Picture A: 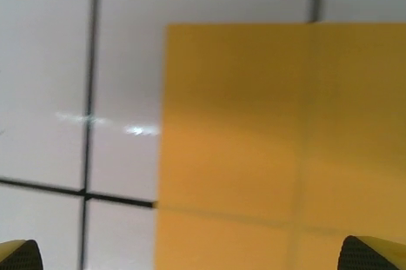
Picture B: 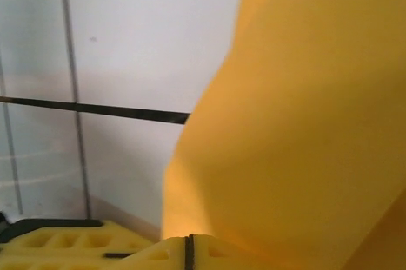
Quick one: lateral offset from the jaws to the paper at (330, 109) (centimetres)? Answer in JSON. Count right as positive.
{"right_cm": 2.9}
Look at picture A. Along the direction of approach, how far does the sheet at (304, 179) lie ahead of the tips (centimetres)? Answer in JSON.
{"answer_cm": 5.2}
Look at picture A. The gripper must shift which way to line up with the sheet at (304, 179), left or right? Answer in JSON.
{"answer": "right"}
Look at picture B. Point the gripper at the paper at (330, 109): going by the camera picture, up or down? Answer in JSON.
{"answer": "up"}
